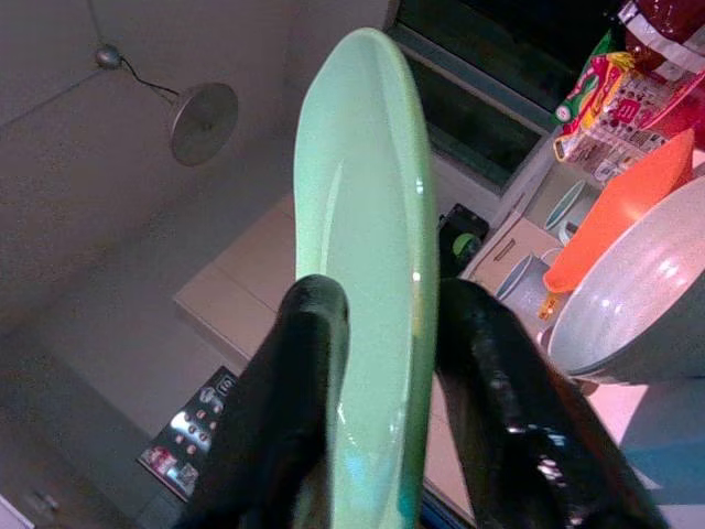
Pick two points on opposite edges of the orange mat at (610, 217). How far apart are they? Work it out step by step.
True span ≈ 19.6 cm
Edges: (544, 281), (693, 139)
Span in pixels = √((693 - 544)² + (281 - 139)²) = 206 px
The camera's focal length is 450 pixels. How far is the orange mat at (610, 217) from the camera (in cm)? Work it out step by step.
Distance = focal length × true span / span in pixels = 450 × 19.6 / 206 = 42.8 cm
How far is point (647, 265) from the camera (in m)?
0.300
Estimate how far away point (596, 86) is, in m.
0.600
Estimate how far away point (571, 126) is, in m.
0.654
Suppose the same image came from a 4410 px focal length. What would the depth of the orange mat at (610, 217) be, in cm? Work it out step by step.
Distance = focal length × true span / span in pixels = 4410 × 19.6 / 206 = 419.6 cm
